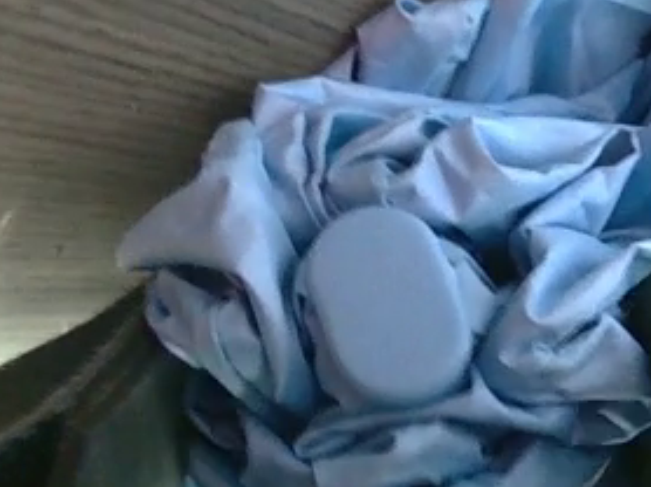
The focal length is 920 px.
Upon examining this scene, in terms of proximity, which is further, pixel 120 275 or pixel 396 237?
pixel 120 275

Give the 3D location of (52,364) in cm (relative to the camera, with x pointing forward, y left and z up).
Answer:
(9.6, 2.6, -1.2)

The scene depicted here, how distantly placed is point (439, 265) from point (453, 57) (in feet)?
0.127

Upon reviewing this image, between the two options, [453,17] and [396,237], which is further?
[453,17]

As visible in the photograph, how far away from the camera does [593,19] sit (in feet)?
0.456

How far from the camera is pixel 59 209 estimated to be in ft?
0.410

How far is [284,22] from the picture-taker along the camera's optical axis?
0.395ft

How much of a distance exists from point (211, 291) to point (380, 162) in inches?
0.99

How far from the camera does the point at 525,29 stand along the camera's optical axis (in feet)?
0.428

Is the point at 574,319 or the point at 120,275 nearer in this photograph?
the point at 574,319

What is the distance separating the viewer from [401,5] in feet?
0.419

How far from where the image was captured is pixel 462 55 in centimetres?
13.1

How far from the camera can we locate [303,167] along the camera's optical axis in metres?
0.114

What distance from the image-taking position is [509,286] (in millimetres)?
111

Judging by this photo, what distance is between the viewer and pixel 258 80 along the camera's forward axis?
12.7cm

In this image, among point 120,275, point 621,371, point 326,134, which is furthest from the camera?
point 120,275

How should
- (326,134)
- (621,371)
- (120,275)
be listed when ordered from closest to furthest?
1. (621,371)
2. (326,134)
3. (120,275)

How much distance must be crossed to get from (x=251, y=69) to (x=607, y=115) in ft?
0.190

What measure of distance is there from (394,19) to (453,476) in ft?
0.200

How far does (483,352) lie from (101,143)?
2.14 inches

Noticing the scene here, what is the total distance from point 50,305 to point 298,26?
5.5 cm

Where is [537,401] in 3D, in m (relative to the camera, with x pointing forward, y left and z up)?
(0.104, -0.024, -0.018)

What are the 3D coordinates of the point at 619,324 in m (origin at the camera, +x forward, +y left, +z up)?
(0.103, -0.034, -0.009)
